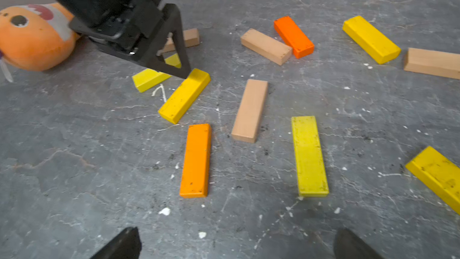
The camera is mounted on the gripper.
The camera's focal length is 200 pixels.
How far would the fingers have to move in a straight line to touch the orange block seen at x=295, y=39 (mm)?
That's about 307 millimetres.
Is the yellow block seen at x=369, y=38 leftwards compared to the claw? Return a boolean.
False
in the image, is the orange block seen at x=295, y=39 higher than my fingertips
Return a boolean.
True.
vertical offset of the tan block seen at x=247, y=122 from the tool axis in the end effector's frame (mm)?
For the arm to point straight at the tan block seen at x=247, y=122, its up/down shift in the tool frame is 30 millimetres down.
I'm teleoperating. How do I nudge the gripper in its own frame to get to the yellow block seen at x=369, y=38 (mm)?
Move 194 millimetres right, 57 millimetres up and 266 millimetres forward.
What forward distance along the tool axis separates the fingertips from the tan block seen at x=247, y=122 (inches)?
6.8 inches from the fingertips.
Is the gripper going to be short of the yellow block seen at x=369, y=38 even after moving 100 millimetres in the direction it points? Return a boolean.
True
